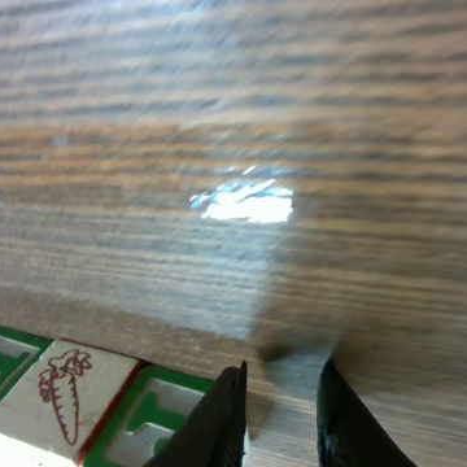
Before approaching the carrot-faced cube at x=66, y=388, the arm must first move 2.3 inches to the left and 0.5 inches down.
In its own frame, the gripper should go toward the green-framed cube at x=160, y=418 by 1.2 inches to the left and 0.5 inches down.
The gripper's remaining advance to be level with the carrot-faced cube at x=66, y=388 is 0.5 inches.
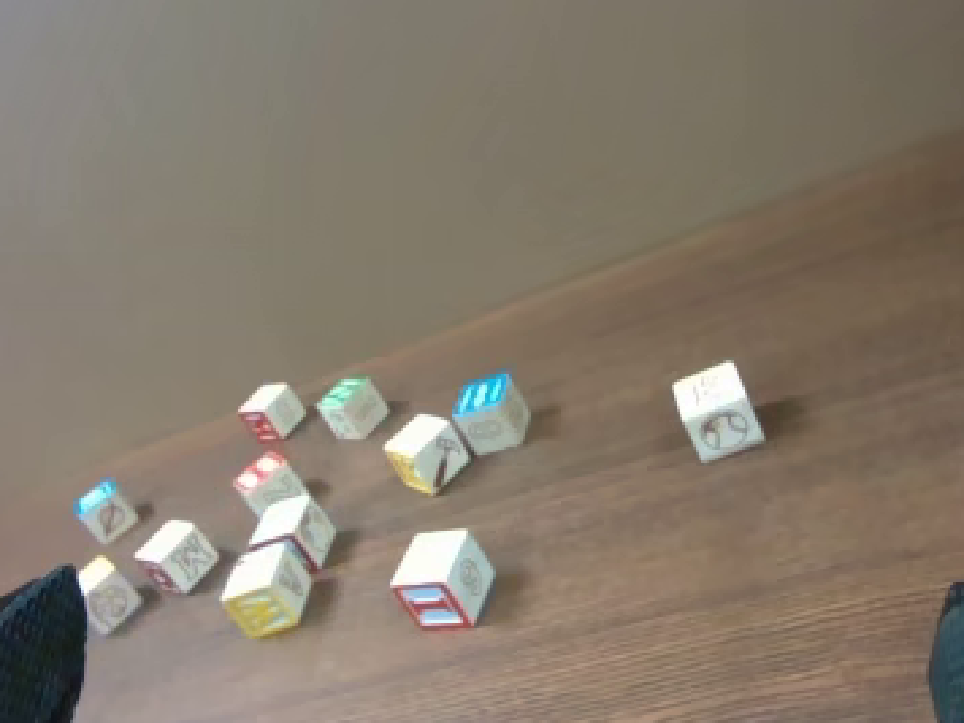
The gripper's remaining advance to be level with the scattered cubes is 8.4 inches.
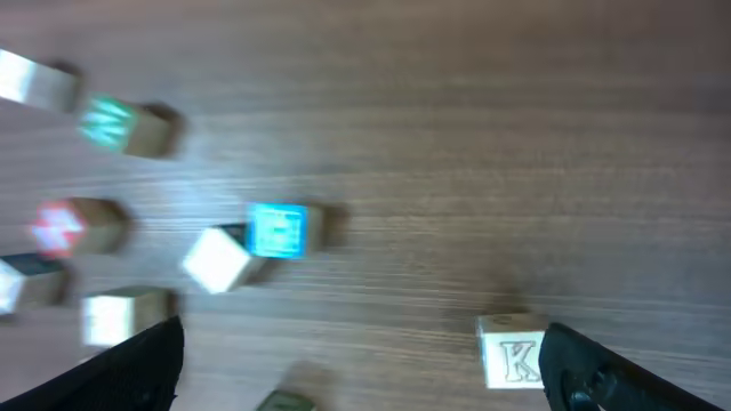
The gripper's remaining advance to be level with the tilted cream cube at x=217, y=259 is 4.4 inches.
